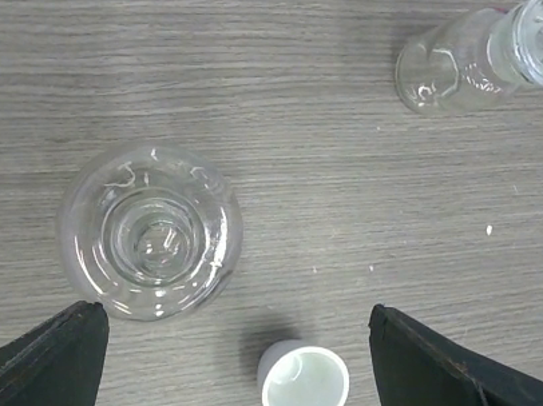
**Report the depth value at the white dish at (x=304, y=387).**
11in

